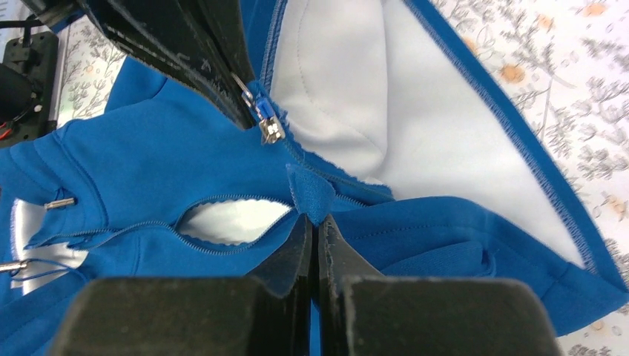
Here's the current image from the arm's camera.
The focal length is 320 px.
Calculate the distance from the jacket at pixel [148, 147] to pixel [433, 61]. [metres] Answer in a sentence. Taking depth into account, the jacket at pixel [148, 147] and pixel [433, 61] are 0.294m apart.
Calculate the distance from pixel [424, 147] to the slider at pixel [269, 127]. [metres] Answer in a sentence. Taking depth into account, pixel [424, 147] and the slider at pixel [269, 127] are 0.196m apart.
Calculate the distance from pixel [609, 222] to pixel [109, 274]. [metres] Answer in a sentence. Taking depth into account, pixel [609, 222] and pixel [109, 274] are 0.445m apart.
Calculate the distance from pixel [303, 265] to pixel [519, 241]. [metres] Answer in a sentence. Taking depth into account, pixel [303, 265] and pixel [519, 241] are 0.216m apart.
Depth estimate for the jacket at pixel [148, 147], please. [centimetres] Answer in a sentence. The camera sees the jacket at pixel [148, 147] at a depth of 30.8cm.
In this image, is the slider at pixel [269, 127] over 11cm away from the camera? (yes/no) Yes
